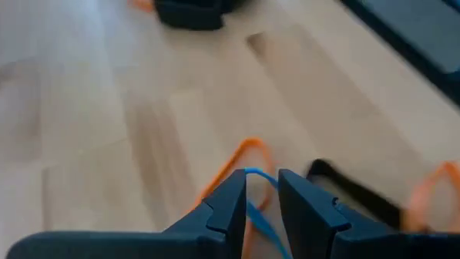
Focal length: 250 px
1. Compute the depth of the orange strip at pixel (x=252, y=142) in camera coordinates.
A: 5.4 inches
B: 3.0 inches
A: 5.4 inches
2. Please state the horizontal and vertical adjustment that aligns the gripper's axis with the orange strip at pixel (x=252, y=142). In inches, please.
Left 0.1 inches; up 0.3 inches.
